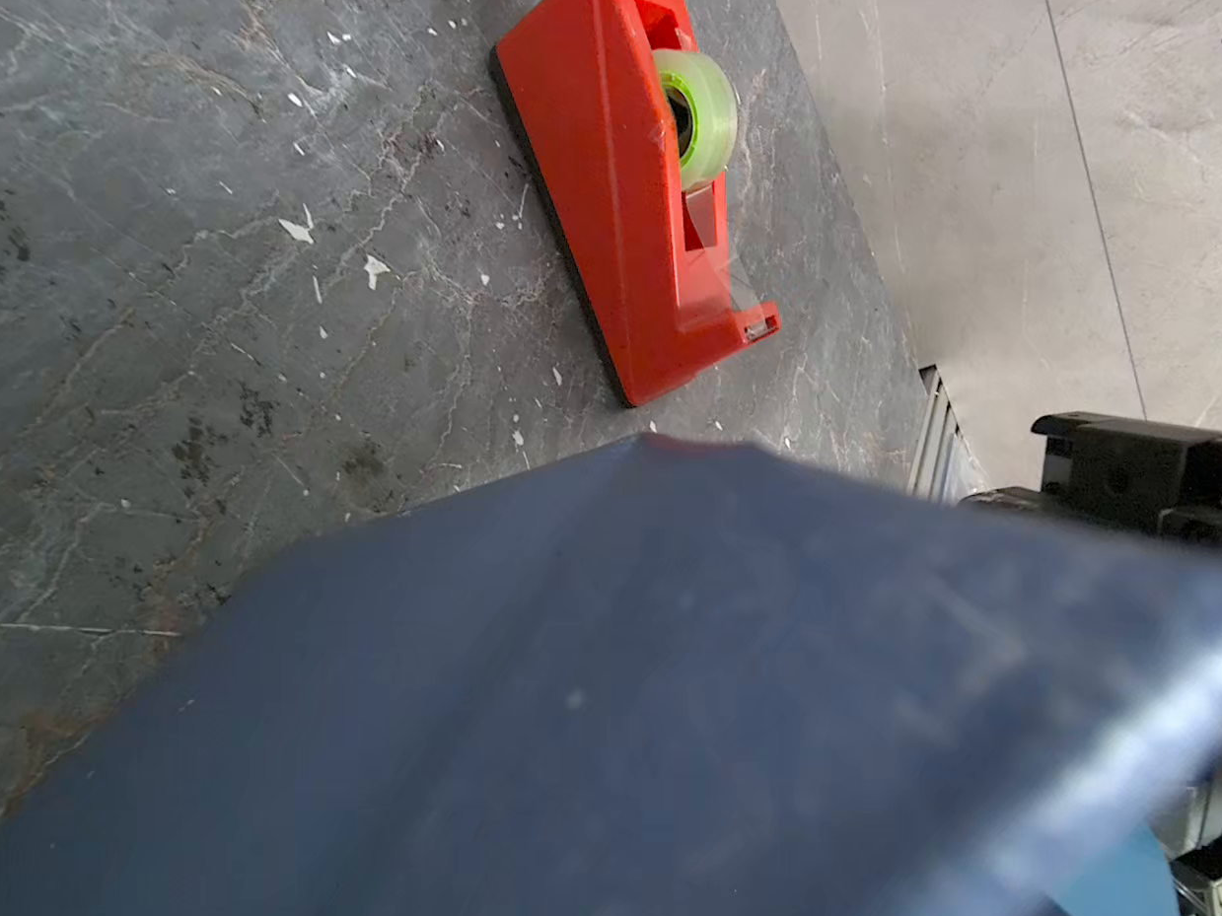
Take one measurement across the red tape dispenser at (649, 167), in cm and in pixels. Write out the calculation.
Actual size ≈ 8.2 cm
Edge pixels: (552, 205), (736, 135)
Size in pixels = √((736 - 552)² + (205 - 135)²) = 197 px
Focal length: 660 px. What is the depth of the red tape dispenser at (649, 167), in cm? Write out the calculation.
Depth = focal length · actual size / size in pixels = 660 · 8.2 / 197 = 27.5 cm
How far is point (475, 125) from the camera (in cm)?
26.8
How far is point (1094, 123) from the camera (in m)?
0.570
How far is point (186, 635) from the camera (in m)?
0.165
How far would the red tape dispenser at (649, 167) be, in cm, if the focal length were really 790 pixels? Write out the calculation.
Depth = focal length · actual size / size in pixels = 790 · 8.2 / 197 = 32.9 cm
